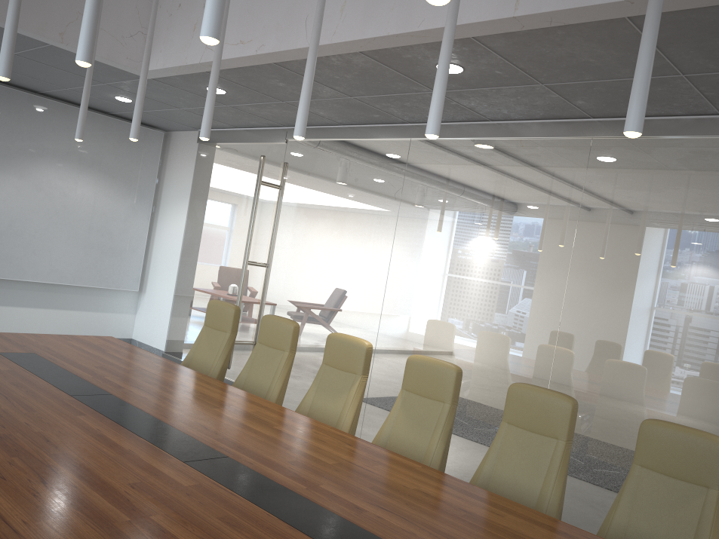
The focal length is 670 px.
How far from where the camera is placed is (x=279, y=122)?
8.22 meters

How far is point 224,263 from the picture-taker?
9.07 metres

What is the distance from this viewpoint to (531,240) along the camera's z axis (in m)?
6.02

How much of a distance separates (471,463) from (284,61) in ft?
12.9

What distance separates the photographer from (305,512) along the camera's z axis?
275cm

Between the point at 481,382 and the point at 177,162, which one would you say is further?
the point at 177,162

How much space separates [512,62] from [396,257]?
9.24ft

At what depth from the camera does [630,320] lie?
17.6 ft

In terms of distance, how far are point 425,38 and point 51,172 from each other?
21.6 ft

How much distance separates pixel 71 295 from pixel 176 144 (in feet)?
8.98

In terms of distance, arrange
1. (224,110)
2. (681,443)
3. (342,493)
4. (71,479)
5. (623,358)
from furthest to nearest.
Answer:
1. (224,110)
2. (623,358)
3. (681,443)
4. (342,493)
5. (71,479)

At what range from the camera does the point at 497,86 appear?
5263 millimetres

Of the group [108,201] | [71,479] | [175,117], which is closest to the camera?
[71,479]

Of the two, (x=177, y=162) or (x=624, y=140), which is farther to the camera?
(x=177, y=162)

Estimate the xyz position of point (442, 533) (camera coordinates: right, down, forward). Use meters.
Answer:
(0.35, 1.10, 2.77)

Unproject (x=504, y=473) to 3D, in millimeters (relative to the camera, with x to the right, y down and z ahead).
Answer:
(851, 1197, 3918)

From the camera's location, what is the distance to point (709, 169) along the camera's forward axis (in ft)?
16.7

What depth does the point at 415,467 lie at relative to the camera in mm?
3668

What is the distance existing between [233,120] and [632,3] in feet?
19.7

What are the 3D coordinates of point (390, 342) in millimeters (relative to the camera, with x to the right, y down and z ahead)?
(323, 765, 6982)

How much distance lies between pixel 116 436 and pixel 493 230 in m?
4.04

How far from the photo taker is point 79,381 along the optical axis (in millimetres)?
4310
